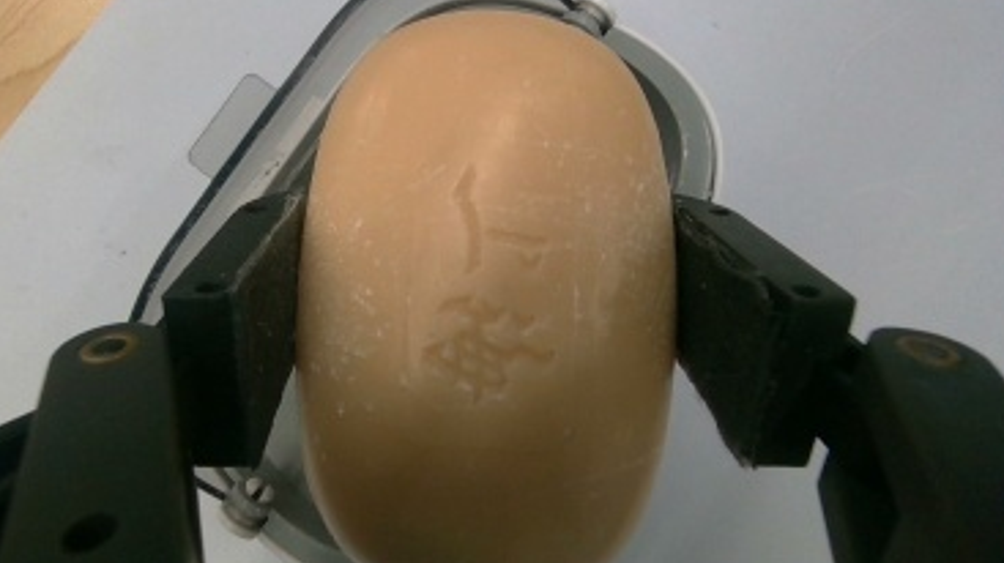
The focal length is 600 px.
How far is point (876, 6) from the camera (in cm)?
16.6
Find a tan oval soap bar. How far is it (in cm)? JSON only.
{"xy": [488, 288], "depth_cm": 7.8}
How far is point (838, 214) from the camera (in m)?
0.161
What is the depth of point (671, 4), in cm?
17.1
